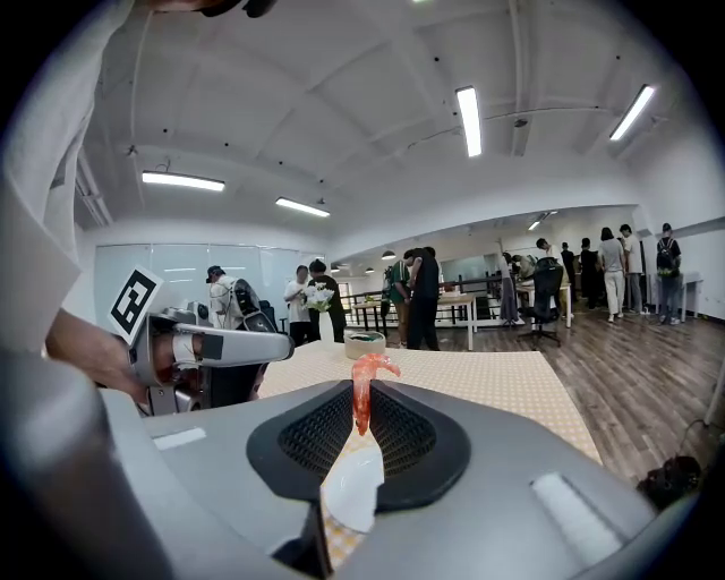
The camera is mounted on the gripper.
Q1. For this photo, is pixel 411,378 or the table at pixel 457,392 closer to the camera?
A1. table at pixel 457,392

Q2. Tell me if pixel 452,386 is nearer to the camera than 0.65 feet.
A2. No

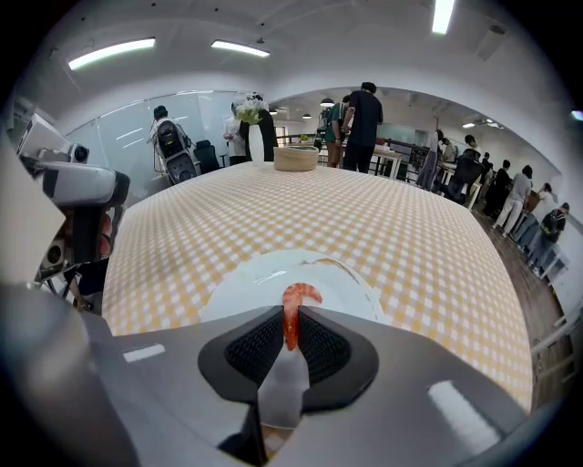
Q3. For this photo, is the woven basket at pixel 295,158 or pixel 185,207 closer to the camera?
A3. pixel 185,207

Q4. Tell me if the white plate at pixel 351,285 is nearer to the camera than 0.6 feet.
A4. Yes

